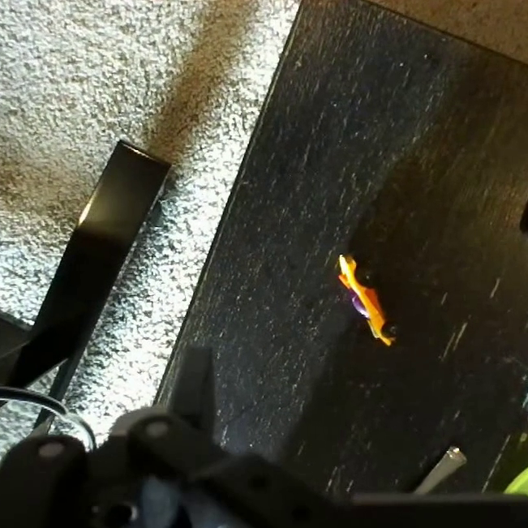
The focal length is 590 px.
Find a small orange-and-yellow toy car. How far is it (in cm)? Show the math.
Pixel: (362, 294)
Opposite edges: (341, 255), (388, 345)
Size in the image = √((388 - 341)² + (345 - 255)²) = 102 px
Physical size ≈ 7.9 cm
Depth = focal length · physical size / size in the image = 590 · 7.9 / 102 = 45.7 cm
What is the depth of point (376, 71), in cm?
42.1
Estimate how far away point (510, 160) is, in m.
0.430
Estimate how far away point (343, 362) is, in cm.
45.6
